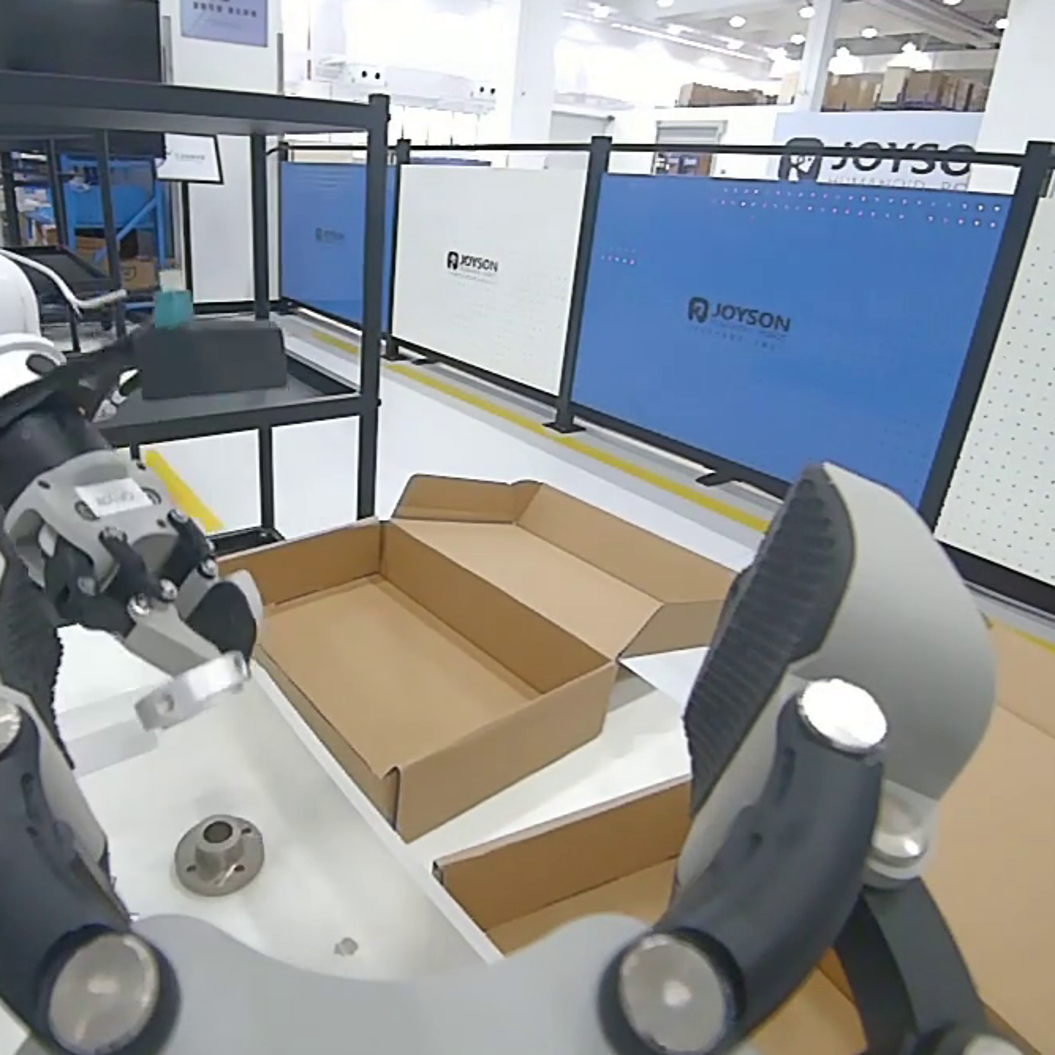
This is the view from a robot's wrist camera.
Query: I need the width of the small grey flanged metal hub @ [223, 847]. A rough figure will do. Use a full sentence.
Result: To fit around the small grey flanged metal hub @ [223, 847], the fingers should spread 5cm.
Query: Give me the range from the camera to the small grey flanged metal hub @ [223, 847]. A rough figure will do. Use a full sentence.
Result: The distance between the lens and the small grey flanged metal hub @ [223, 847] is 44cm.
